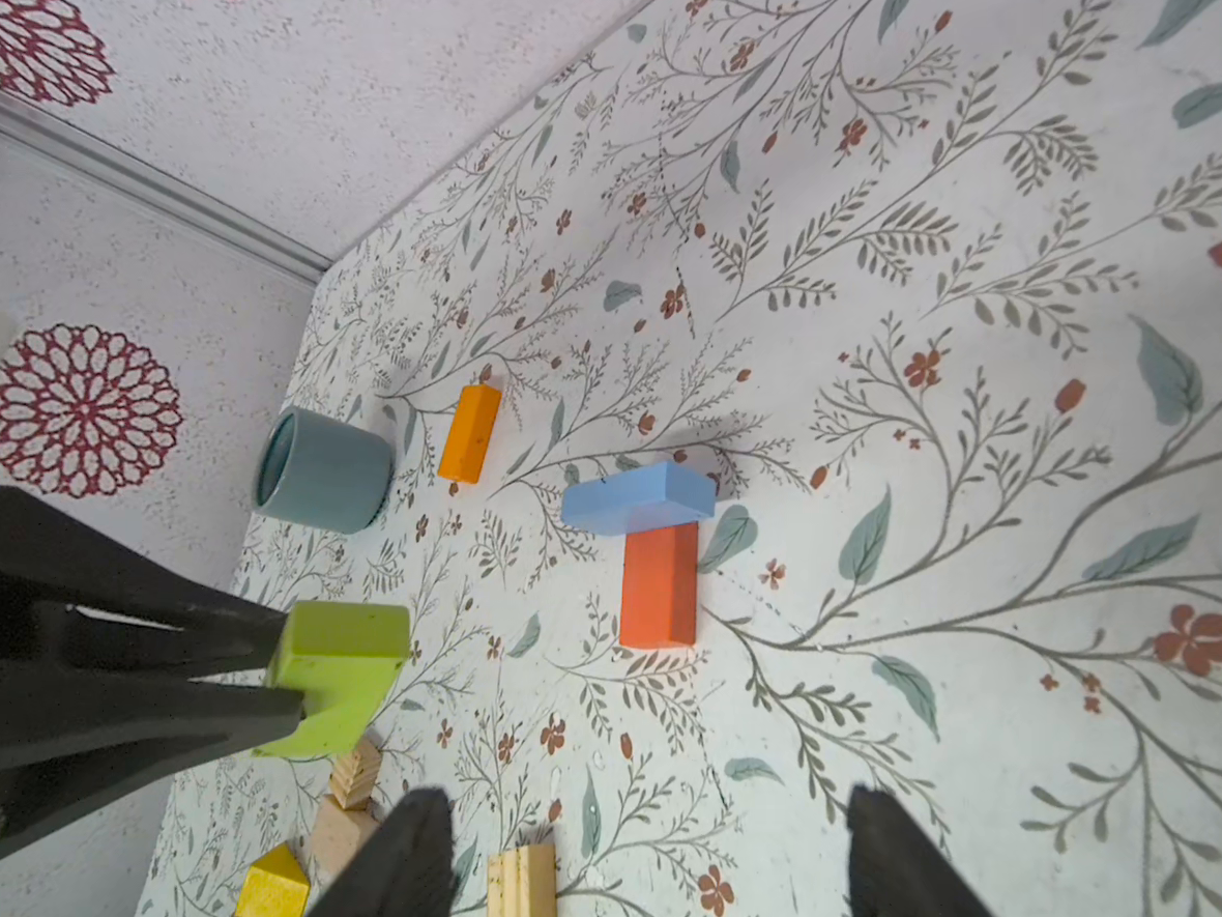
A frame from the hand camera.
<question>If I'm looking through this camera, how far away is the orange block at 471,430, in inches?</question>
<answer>16.9 inches</answer>
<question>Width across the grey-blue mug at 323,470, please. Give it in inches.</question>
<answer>4.0 inches</answer>
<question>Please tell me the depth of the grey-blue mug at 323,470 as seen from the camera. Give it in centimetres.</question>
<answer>48.6 centimetres</answer>
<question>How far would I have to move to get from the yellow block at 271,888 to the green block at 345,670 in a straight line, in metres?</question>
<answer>0.354 metres</answer>
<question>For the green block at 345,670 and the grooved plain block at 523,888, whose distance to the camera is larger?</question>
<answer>the grooved plain block</answer>
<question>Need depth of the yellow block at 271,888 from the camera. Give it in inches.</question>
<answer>16.8 inches</answer>
